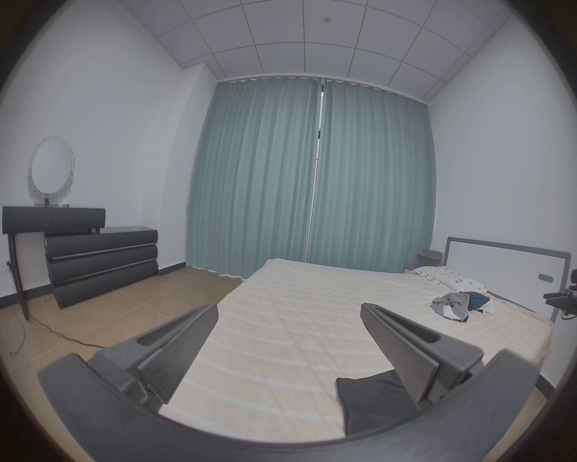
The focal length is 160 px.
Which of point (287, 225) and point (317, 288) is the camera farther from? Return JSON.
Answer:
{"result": "point (287, 225)"}
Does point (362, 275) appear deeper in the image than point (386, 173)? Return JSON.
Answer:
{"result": false}
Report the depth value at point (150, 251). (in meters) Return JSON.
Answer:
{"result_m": 1.41}
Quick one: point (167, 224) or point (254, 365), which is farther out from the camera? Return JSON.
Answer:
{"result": "point (167, 224)"}
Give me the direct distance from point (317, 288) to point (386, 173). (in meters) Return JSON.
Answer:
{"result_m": 1.63}
